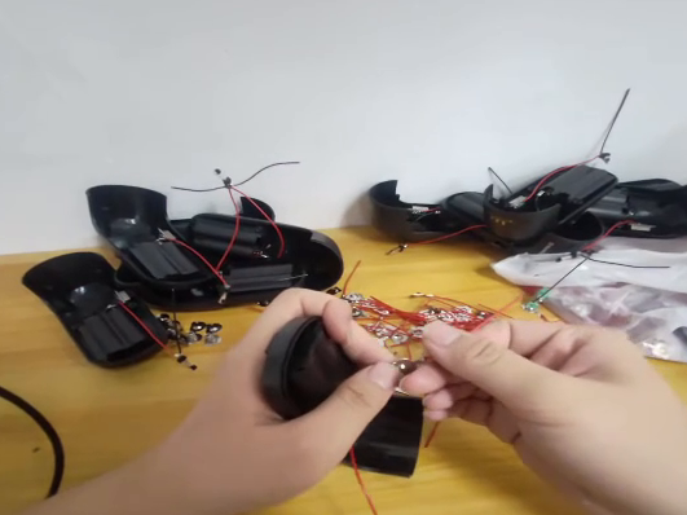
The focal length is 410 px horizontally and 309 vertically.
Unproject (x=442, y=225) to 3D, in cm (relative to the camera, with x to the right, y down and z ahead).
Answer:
(9.1, -3.8, 39.8)

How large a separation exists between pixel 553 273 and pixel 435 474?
0.221m

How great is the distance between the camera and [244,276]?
13.14 inches

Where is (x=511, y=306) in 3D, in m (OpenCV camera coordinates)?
(0.134, 0.051, 0.324)

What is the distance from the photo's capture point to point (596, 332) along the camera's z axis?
0.167 meters

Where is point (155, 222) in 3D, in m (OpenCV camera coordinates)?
(-0.164, -0.039, 0.386)

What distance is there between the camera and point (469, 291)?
34.5 centimetres

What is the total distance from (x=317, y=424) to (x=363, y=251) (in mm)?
277

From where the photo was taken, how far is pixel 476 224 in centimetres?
38.1

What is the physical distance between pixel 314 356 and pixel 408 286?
8.20 inches

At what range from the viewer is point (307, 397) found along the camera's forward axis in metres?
0.149

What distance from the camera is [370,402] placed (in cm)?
15.5

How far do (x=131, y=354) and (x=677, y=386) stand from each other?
37.5 cm

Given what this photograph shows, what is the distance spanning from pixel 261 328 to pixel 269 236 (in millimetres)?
199

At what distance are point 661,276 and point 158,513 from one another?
0.349 meters

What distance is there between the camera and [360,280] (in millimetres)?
364

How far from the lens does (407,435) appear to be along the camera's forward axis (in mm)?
219

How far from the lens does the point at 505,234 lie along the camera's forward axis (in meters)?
0.349
